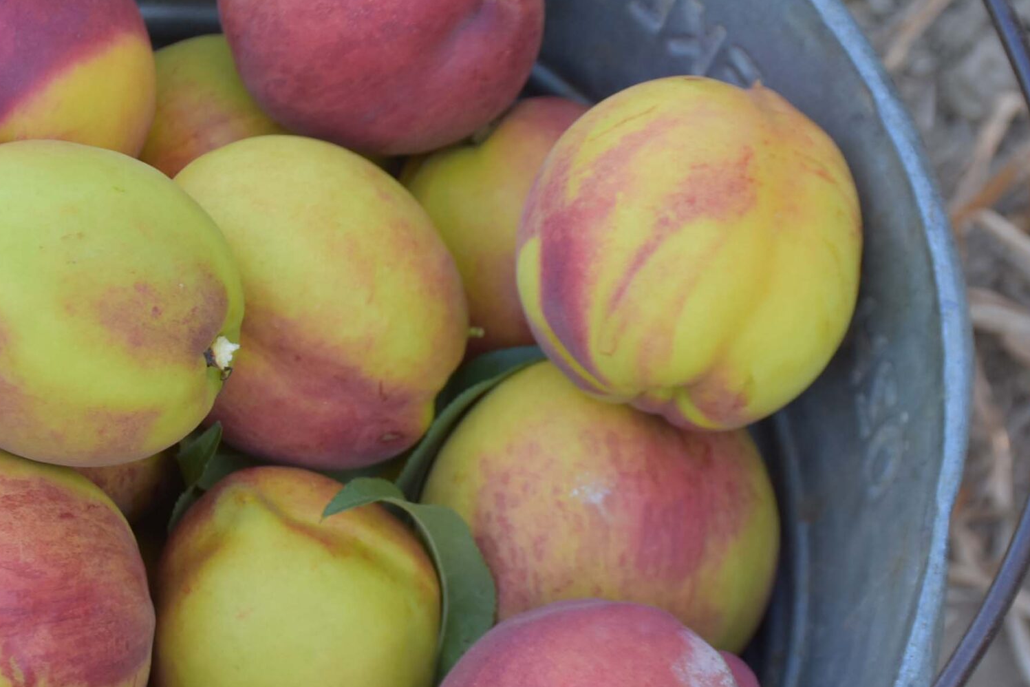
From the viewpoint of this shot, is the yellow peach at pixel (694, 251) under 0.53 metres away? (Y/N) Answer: Y
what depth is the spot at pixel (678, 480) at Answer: About 0.417 metres
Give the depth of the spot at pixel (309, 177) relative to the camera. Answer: About 0.411 metres
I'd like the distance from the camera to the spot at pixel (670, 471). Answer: About 0.417 metres
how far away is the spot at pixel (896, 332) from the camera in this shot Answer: About 0.405 metres
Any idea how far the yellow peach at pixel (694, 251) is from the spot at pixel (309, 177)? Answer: About 0.078 metres
